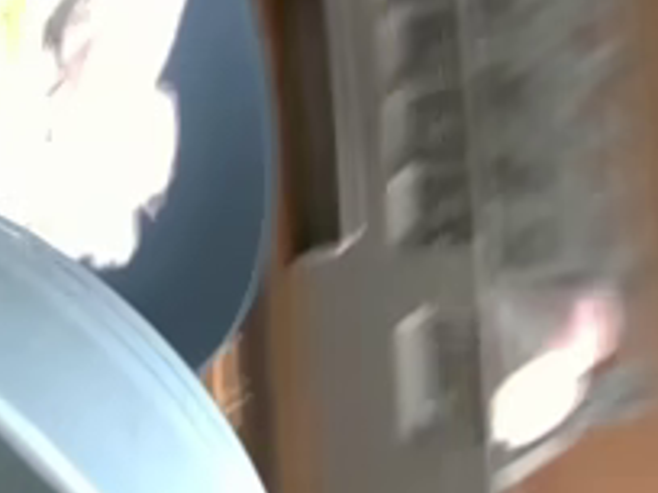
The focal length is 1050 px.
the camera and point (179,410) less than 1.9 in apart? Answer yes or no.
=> no
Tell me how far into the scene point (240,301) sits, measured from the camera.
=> roughly 379 mm
